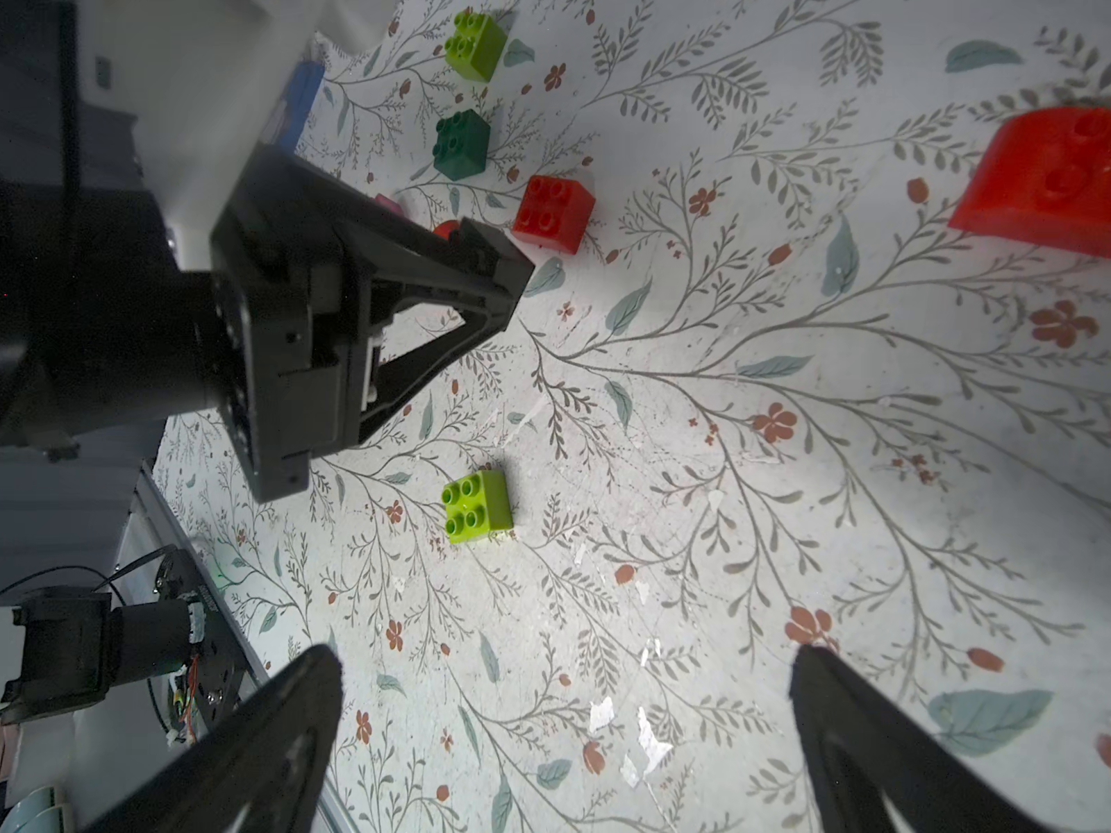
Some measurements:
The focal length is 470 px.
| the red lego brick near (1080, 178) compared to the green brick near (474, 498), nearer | red lego brick |
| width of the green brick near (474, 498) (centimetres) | 4 |
